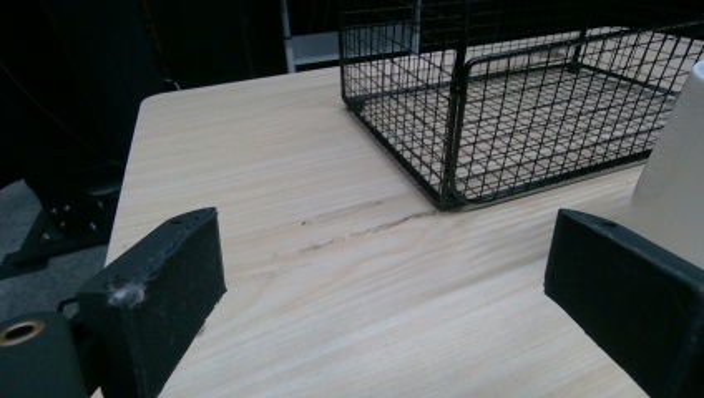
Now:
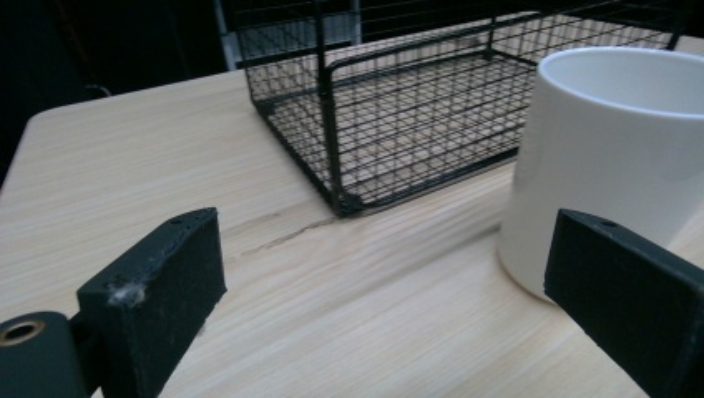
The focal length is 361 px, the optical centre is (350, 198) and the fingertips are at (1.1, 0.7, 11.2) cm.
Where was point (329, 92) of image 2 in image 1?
[464, 86]
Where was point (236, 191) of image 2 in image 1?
[337, 178]
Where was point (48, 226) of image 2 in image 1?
[167, 195]
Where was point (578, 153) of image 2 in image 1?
out of view
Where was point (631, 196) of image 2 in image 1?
out of view
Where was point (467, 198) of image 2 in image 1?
[569, 203]
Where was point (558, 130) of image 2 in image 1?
out of view
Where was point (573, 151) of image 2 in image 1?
out of view
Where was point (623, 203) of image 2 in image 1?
out of view
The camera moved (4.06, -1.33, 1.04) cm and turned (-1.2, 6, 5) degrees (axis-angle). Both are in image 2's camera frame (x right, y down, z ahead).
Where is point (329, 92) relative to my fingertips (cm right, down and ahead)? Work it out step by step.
Same point in image 1: (464, 86)
Lens distortion: small
Without the rotation = (464, 86) rotated by (1.2, -6, -5) degrees = (414, 73)
Shift in x = 414 - 329 = 85 px
Pixels from centre = 414 - 350 = 64 px
Depth = (focal length × move right - pixels from centre × move ahead) / shift = (361 × 4.06 - 64 × 1.04) / 85 = (1465.66 - 66.56) / 85 = 1399.1 / 85 = 16.5 cm
Right of the camera = (x - centre x) × depth / focal length = (329 - 350) × 16.5 / 361 = -1.0 cm
Down from the camera = (y - centre y) × depth / focal length = (92 - 198) × 16.5 / 361 = -4.8 cm
Offset = (right, down, depth) - fingertips = (-1.0, -4.8, 16.5) - (1.1, 0.7, 11.2) = (-2.1, -5.5, 5.3) cm
Between the fingers? no
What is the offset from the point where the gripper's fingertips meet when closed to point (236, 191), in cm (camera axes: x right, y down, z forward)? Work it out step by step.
Same point in image 1: (337, 178)
Lens distortion: small
Without the rotation = (337, 178) rotated by (1.2, -6, -5) degrees = (297, 173)
Shift in x = 297 - 236 = 61 px
Pixels from centre = 297 - 350 = -53 px
Depth = (focal length × move right - pixels from centre × move ahead) / shift = (361 × 4.06 - (-53) × 1.04) / 61 = (1465.66 - (-55.12)) / 61 = 1520.78 / 61 = 24.9 cm
Right of the camera = (x - centre x) × depth / focal length = (236 - 350) × 24.9 / 361 = -7.9 cm
Down from the camera = (y - centre y) × depth / focal length = (191 - 198) × 24.9 / 361 = -0.5 cm
Offset = (right, down, depth) - fingertips = (-7.9, -0.5, 24.9) - (1.1, 0.7, 11.2) = (-9.0, -1.2, 13.7) cm
Between the fingers? no
